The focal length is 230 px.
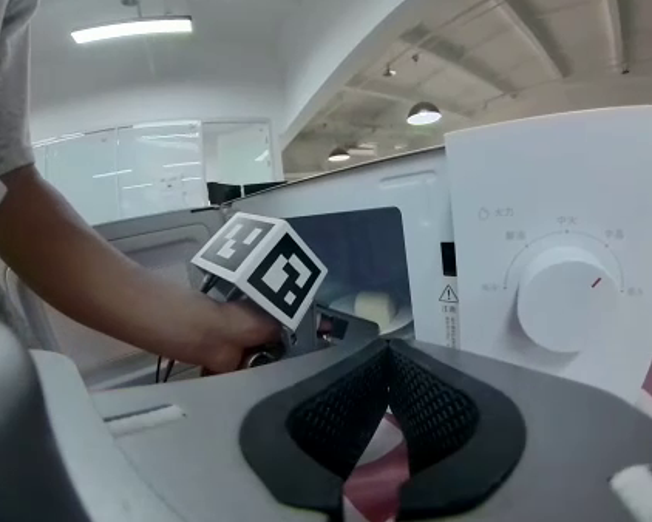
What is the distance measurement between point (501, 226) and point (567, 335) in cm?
5.3

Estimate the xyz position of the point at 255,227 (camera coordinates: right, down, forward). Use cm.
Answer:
(-6.0, -2.7, 20.2)

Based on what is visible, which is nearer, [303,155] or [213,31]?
[213,31]

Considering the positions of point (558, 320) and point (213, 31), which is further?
point (213, 31)

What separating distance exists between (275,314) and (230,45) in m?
3.903

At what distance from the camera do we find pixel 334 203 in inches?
7.35

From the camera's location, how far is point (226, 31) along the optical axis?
2.201 meters

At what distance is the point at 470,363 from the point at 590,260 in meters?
0.059

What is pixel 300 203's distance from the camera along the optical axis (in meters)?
0.219

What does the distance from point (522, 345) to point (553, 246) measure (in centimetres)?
4.8

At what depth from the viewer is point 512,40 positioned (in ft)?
5.950

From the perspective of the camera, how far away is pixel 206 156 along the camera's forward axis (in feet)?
9.544

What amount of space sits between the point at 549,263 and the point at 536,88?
18.751ft

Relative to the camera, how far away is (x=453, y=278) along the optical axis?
130 millimetres

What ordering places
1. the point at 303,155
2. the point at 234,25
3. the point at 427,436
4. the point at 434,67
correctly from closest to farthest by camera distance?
1. the point at 427,436
2. the point at 234,25
3. the point at 434,67
4. the point at 303,155

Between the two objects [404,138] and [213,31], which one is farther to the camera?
[404,138]

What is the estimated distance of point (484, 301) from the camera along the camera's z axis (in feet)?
0.301

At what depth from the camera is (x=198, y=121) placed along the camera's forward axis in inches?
105.26

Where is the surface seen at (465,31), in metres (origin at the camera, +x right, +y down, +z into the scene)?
(1.775, -3.219, 1.911)

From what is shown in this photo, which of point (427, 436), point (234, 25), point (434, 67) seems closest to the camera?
point (427, 436)

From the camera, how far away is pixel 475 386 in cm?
6.1

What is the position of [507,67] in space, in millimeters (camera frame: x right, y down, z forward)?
(3032, -3403, 2398)

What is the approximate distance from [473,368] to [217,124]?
3614 mm
